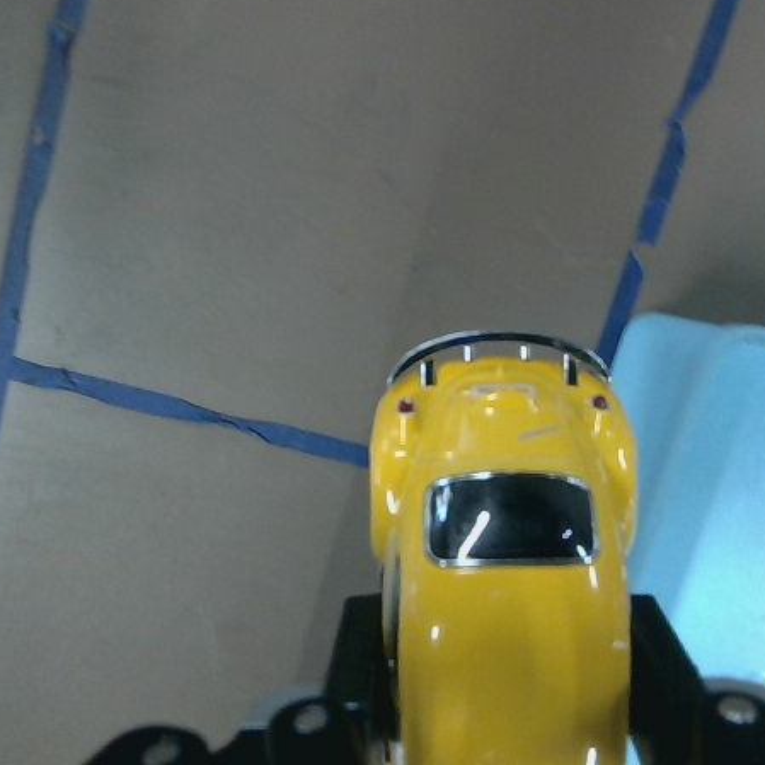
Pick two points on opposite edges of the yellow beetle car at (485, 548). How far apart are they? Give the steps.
Actual size ≈ 4.6 cm
Edge pixels: (372, 548), (629, 548)
Size in pixels = 629 - 372 = 257 px
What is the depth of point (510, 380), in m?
0.139
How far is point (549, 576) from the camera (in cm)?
12.1
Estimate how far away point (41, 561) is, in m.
0.336
